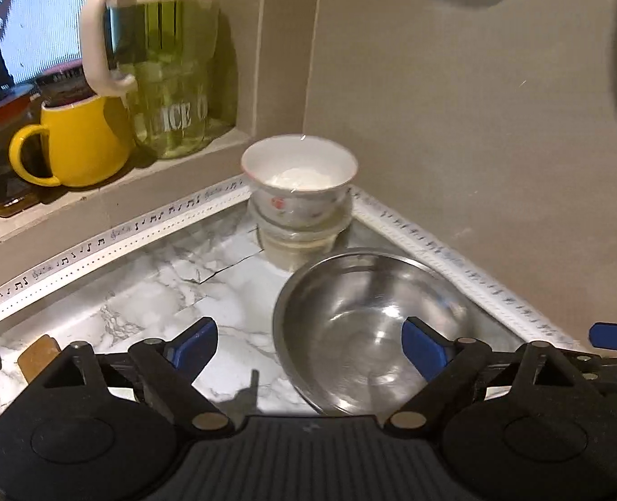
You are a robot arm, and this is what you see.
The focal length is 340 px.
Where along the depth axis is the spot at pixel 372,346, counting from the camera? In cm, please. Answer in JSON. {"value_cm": 32.1}
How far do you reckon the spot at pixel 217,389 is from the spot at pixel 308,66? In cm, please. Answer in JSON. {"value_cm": 35.6}
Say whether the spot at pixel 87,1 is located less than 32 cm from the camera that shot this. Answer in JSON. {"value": true}
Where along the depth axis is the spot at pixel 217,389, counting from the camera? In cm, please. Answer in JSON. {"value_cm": 27.0}
